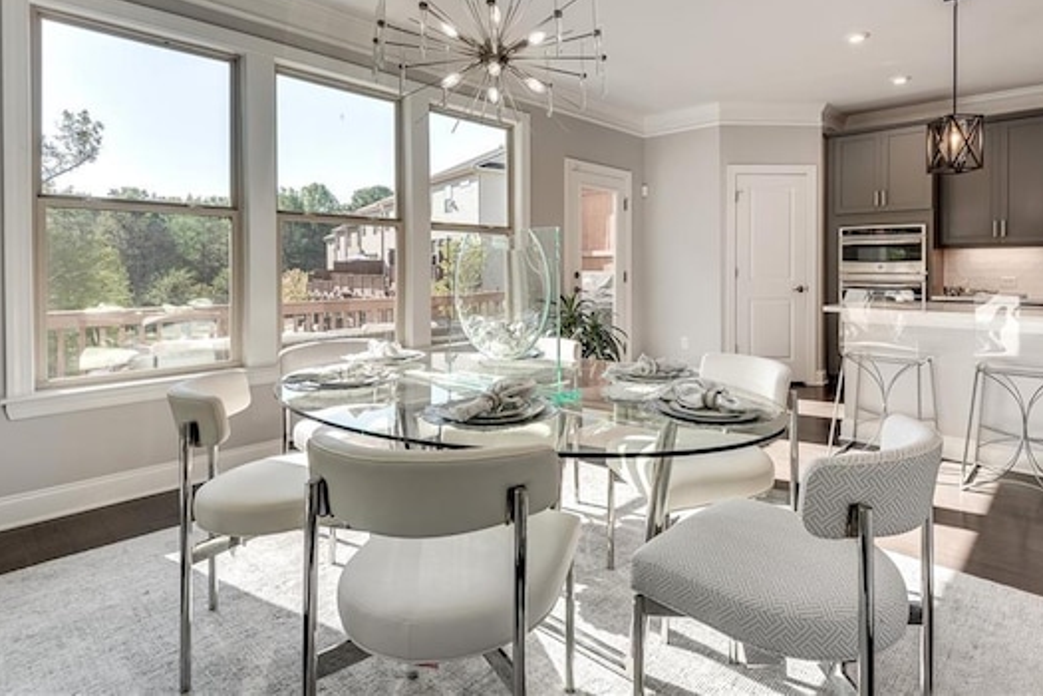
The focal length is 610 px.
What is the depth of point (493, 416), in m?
1.722
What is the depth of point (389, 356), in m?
2.596
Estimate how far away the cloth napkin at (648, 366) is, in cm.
231.1
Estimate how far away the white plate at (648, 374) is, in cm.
225.4
